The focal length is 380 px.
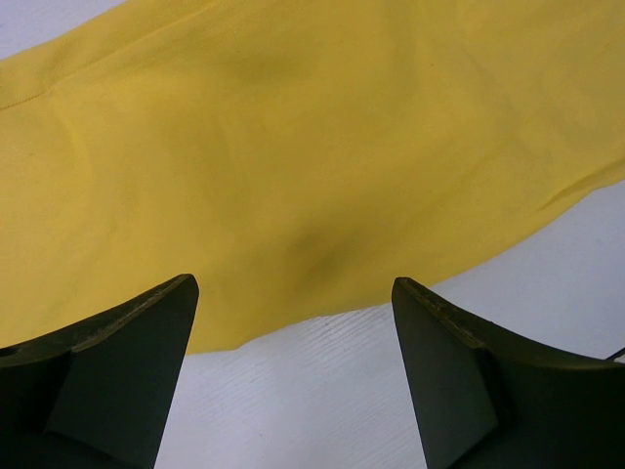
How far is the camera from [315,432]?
30.1 cm

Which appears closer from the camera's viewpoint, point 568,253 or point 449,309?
point 449,309

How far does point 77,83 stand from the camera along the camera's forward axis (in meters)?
0.273

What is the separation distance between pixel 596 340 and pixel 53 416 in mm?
370

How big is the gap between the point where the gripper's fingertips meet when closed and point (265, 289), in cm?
14.0

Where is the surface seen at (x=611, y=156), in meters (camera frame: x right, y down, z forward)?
(0.235, -0.065, 0.292)

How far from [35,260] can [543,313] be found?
39.4cm

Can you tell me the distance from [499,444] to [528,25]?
313mm

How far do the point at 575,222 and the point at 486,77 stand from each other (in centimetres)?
13.3

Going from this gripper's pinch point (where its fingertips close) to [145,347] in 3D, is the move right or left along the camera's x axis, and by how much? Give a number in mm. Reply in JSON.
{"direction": "left", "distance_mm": 40}

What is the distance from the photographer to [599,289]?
302 mm

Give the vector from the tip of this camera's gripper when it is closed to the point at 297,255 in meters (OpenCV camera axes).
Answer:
(-0.003, -0.006, 0.136)

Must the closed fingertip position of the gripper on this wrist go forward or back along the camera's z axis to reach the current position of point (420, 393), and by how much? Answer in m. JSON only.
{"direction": "back", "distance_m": 0.032}

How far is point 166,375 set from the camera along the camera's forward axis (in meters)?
0.122

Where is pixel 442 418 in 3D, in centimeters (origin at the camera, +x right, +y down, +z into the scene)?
(3.4, 4.5, 9.7)

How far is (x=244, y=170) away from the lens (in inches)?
10.95

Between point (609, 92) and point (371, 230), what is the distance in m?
0.212

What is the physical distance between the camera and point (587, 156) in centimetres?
29.1

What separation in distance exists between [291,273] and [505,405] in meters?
0.225

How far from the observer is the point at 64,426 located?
0.072 m

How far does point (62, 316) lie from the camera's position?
0.285 m

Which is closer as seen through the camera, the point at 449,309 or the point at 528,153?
the point at 449,309

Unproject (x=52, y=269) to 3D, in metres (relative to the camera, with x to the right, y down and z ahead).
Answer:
(-0.192, 0.021, 0.283)

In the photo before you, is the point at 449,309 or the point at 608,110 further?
the point at 608,110

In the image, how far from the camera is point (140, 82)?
0.271 metres
